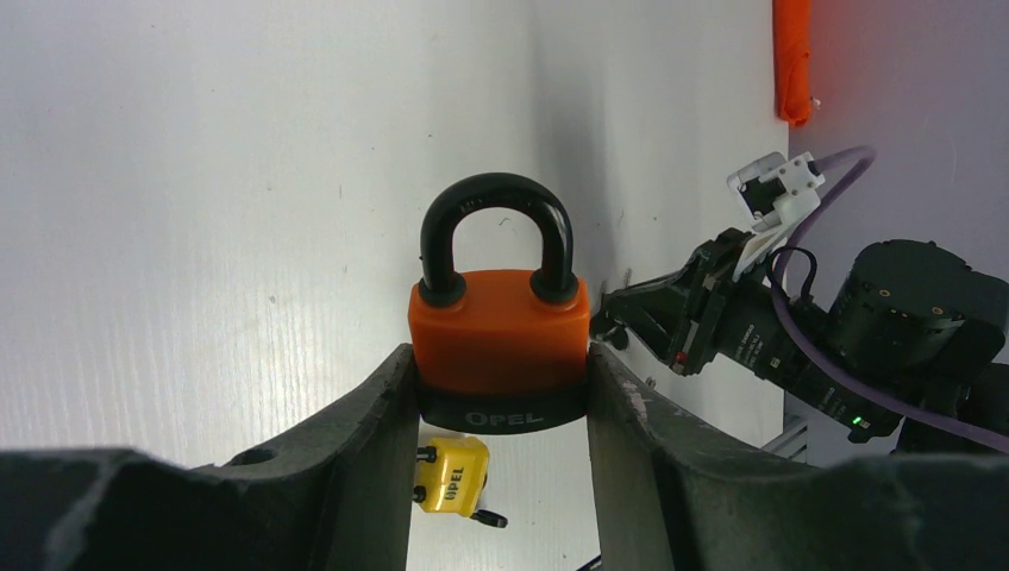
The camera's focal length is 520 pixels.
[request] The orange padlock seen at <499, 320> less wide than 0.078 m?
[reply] Yes
